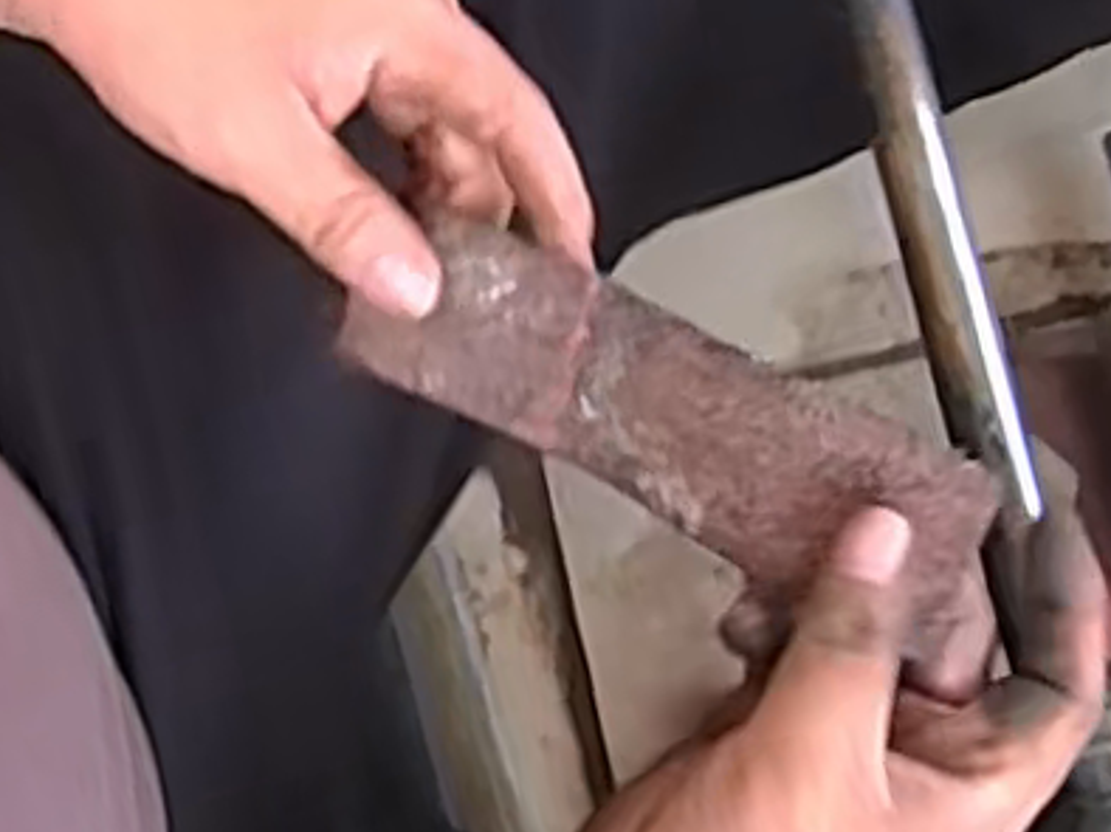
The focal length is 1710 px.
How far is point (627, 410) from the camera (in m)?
0.415
